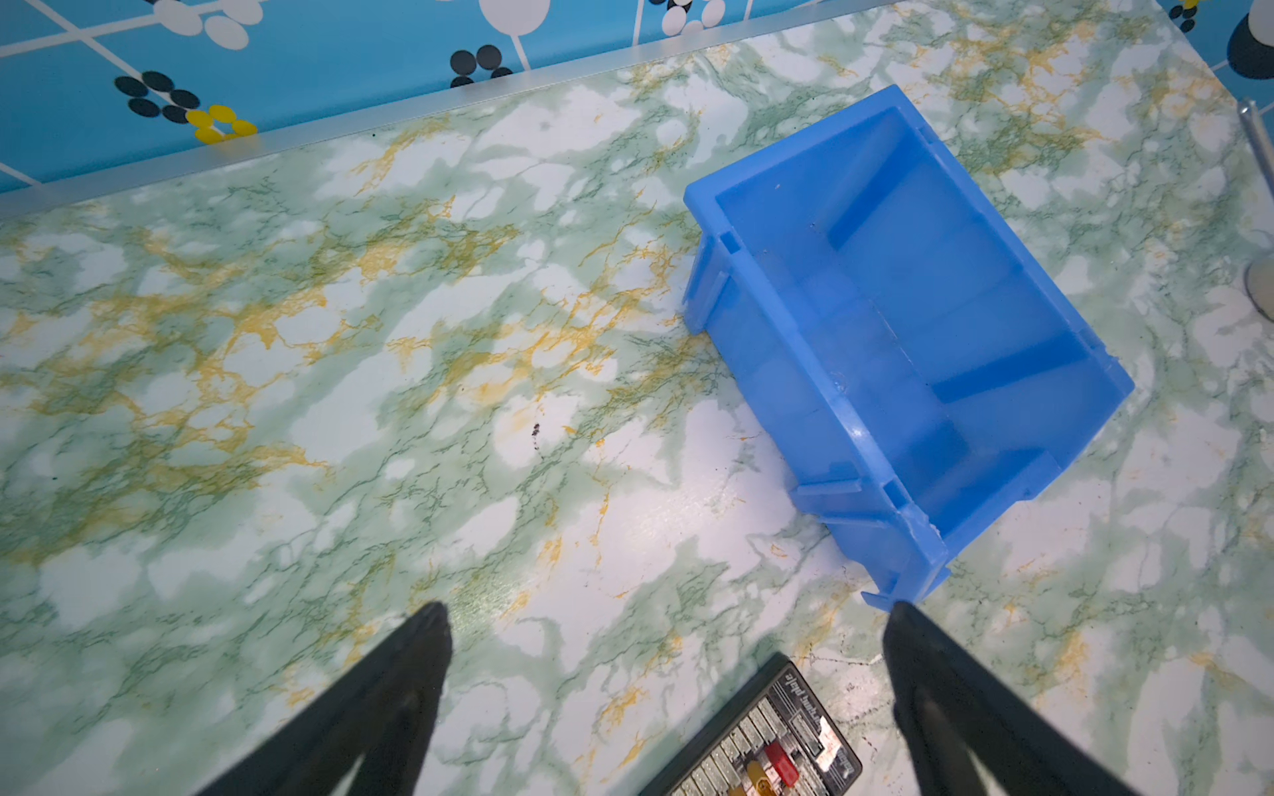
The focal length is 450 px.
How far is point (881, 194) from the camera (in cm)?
29.9
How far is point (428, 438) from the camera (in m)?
0.284
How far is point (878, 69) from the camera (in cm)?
42.7
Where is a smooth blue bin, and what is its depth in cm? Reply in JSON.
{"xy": [931, 383], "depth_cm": 33.5}
